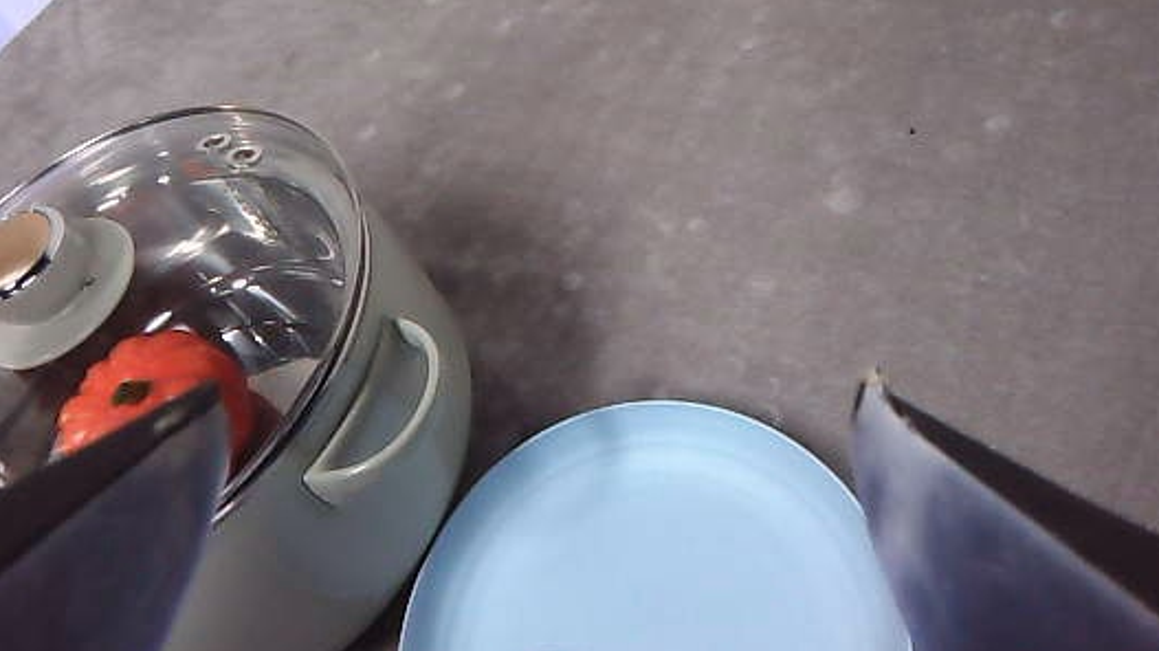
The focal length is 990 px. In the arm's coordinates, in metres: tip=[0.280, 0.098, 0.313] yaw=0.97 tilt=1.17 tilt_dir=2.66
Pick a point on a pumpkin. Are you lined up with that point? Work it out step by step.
Pumpkin: pixel (152, 385)
Spot straight below the gripper: below the picture
Offset right in the picture ≈ -0.226 m
Offset up in the picture ≈ 0.178 m
Picture right, in the arm's axes = (cos(yaw), sin(yaw)) = (cos(0.97), sin(0.97)) = (0.565, 0.825)
Picture up, in the arm's axes = (-sin(yaw), cos(yaw)) = (-0.825, 0.565)
Move = offset right · picture right + offset up · picture up = -0.226 · (0.565, 0.825) + 0.178 · (-0.825, 0.565) = (-0.275, -0.086) m
Target = tip + move = (0.280, 0.098) + (-0.275, -0.086) = (0.005, 0.012) m
Length of the move = √((-0.275)² + (-0.086)²) = 0.288 m
Lined up (within 0.02 m)? 0.288 ≥ 0.02, so no
